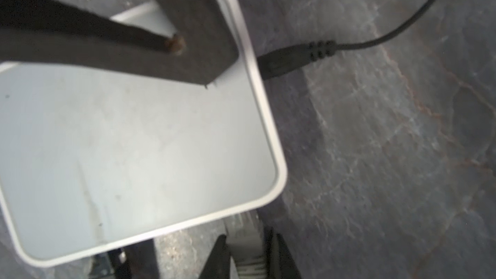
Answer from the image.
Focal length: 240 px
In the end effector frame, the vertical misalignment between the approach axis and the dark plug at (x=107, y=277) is 0.8 centimeters down.
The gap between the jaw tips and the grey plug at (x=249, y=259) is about 0.8 centimeters.
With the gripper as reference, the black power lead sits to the right.
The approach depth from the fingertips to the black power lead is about 2.4 centimeters.
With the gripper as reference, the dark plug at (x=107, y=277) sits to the left.
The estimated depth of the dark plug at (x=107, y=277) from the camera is 9.2 centimeters.
